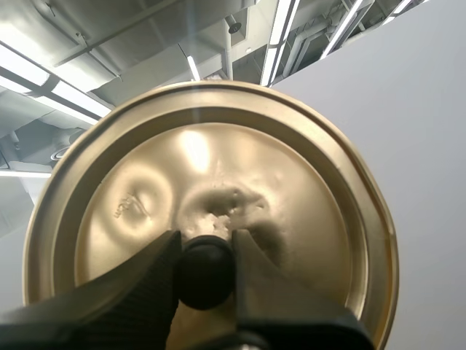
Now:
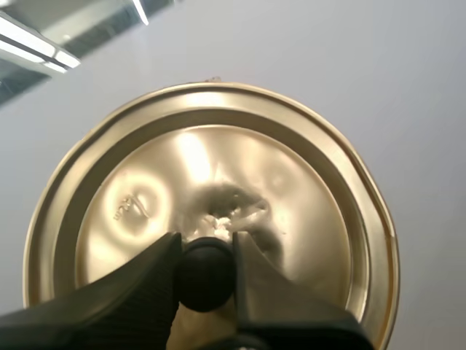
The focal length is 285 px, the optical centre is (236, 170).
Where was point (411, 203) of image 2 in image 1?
out of view
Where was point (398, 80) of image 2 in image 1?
out of view
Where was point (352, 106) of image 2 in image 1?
[433, 212]
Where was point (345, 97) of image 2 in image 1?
[423, 202]
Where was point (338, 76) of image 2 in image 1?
[413, 182]
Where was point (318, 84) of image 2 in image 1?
[392, 189]
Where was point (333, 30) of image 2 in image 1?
[405, 138]
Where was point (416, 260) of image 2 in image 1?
out of view
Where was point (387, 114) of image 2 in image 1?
out of view
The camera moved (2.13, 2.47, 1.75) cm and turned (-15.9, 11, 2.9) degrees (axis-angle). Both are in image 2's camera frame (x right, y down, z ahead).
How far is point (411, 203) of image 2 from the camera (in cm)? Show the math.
Same point in image 1: out of view, so can't triangulate
Estimated depth ~ 44.6 cm
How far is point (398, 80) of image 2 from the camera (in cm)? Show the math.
Same point in image 1: out of view, so can't triangulate
Estimated depth ~ 40.1 cm
